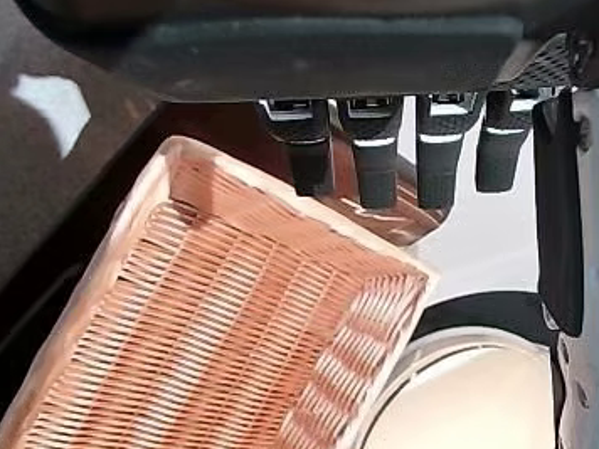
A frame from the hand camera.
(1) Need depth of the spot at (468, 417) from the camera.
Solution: 53.1 centimeters or so.
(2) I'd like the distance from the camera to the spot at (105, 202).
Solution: The depth is 43.1 centimeters.
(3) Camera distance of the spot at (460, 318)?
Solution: The spot at (460, 318) sits about 54.7 centimeters away.
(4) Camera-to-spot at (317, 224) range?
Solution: Estimated at 37.1 centimeters.
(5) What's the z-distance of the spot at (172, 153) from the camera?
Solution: It's roughly 30.5 centimeters from the lens.
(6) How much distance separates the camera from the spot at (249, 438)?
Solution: Around 46.3 centimeters.
